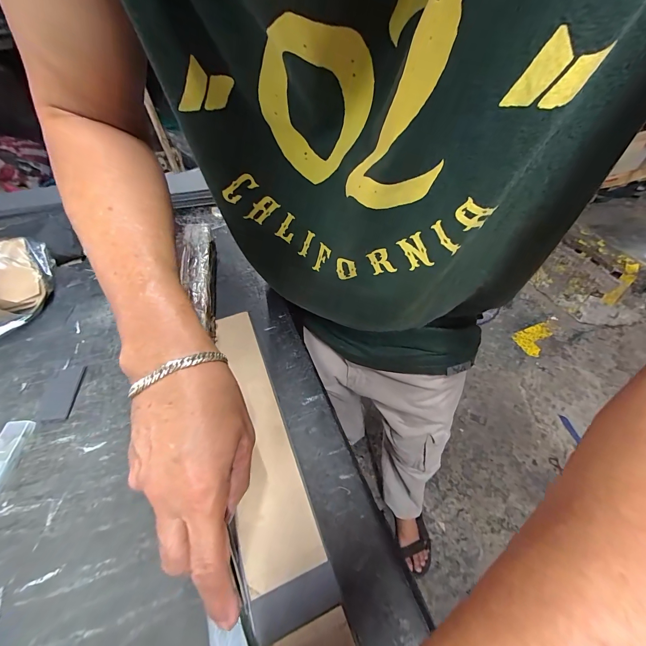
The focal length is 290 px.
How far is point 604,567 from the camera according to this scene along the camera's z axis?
0.08 m

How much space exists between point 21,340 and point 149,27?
40.6 cm

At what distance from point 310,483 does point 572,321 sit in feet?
5.58

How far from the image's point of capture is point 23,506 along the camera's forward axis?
262mm

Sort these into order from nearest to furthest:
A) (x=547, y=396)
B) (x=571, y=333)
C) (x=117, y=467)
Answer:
1. (x=117, y=467)
2. (x=547, y=396)
3. (x=571, y=333)

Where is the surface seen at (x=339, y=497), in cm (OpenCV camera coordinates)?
(1.4, 14.9, 25.0)

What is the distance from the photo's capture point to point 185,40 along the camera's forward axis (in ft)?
0.56

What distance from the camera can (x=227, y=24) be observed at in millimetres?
160

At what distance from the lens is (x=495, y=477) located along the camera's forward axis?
40.98 inches

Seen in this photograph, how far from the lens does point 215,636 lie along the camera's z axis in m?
0.20

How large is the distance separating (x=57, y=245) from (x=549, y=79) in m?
0.65

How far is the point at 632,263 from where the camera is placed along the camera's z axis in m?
1.51

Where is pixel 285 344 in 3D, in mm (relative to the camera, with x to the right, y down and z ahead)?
(-45, 26, 351)

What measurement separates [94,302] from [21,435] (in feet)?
0.61

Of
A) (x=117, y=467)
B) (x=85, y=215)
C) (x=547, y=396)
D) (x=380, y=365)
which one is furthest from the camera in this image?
(x=547, y=396)

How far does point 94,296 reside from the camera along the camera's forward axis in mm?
418

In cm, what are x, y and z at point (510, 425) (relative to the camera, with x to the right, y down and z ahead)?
(74.3, 40.7, 115.6)

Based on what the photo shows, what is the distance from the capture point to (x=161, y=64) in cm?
17.0

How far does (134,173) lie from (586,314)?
185.6 centimetres

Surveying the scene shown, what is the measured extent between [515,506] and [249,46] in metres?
1.32

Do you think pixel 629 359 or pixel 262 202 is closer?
pixel 262 202

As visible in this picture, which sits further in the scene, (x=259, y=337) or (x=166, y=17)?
(x=259, y=337)
